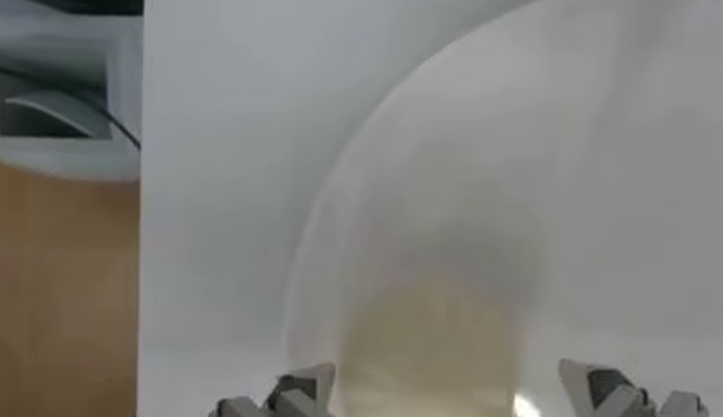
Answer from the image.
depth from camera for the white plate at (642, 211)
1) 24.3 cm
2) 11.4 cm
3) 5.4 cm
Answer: 1) 24.3 cm
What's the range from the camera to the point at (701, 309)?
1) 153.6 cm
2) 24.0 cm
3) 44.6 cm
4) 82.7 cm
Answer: 2) 24.0 cm
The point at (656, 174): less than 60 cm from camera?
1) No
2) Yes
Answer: 2) Yes
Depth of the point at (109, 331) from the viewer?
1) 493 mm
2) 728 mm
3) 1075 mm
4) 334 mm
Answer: 3) 1075 mm
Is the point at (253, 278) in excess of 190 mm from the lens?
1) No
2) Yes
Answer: 2) Yes
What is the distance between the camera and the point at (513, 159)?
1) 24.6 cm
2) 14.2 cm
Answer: 1) 24.6 cm
